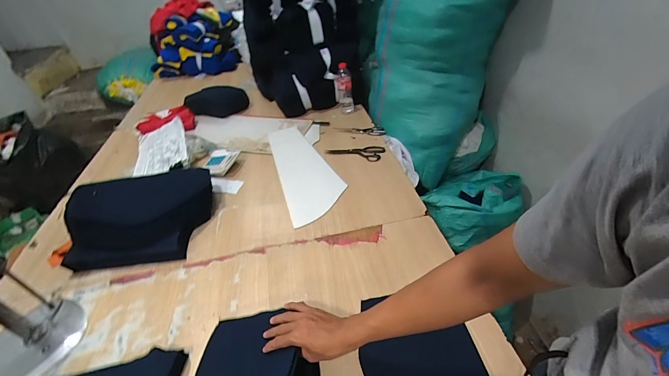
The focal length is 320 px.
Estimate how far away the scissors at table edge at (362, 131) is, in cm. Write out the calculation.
Edge pixels: (334, 129), (383, 130)
Physical span parallel to the image plane ≈ 20.2 cm
Span in the image = √((383 − 334)² + (130 − 129)²) = 49 px
Distance from the camera = focal length × physical span / span in the image = 320 × 20.2 / 49 = 131.9 cm
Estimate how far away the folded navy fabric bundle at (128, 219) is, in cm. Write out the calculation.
Edge pixels: (63, 221), (213, 204)
Physical span parallel to the image plane ≈ 44.4 cm
Span in the image = √((213 − 63)² + (221 − 204)²) = 151 px
Distance from the camera = focal length × physical span / span in the image = 320 × 44.4 / 151 = 94.1 cm
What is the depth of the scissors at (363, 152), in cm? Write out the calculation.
Edge pixels: (325, 151), (385, 151)
Physical span parallel to the image plane ≈ 22.5 cm
Span in the image = 385 − 325 = 60 px
Distance from the camera = focal length × physical span / span in the image = 320 × 22.5 / 60 = 120.0 cm
